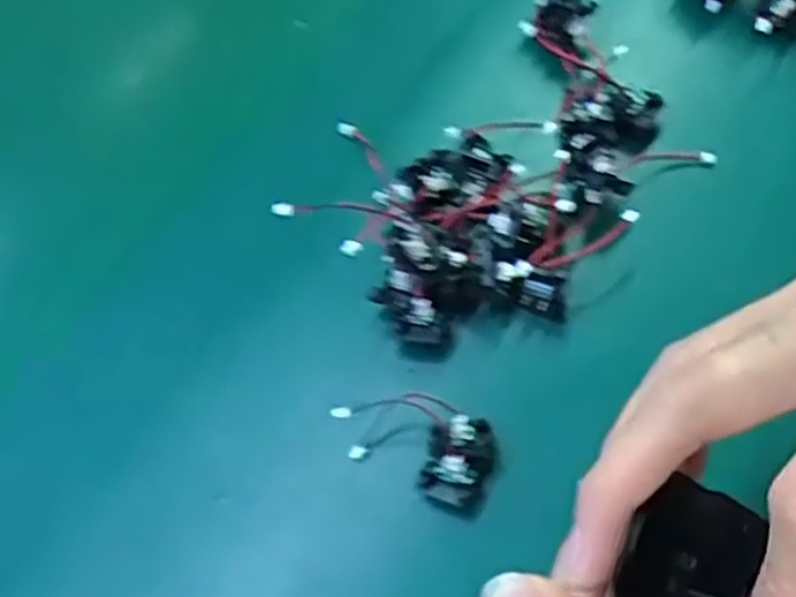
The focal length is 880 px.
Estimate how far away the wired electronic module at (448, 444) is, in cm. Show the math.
Edge pixels: (330, 408), (489, 481)
Real size ≈ 6.3 cm
Apparent size = √((489 − 330)² + (481 − 408)²) = 175 px
Distance = focal length × real size / apparent size = 880 × 6.3 / 175 = 31.7 cm
